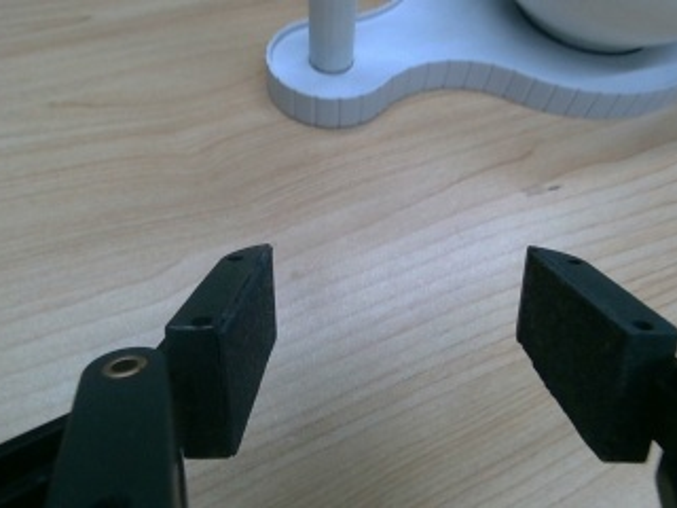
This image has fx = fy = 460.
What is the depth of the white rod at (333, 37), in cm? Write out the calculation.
Physical size ~ 1.8 cm
Opposite edges: (309, 37), (352, 37)
Apparent size = 352 - 309 = 43 px
Distance from the camera = focal length * physical size / apparent size = 460 * 1.8 / 43 = 19.3 cm
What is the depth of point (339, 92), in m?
0.195
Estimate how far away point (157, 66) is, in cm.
21.3
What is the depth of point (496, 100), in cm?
22.1
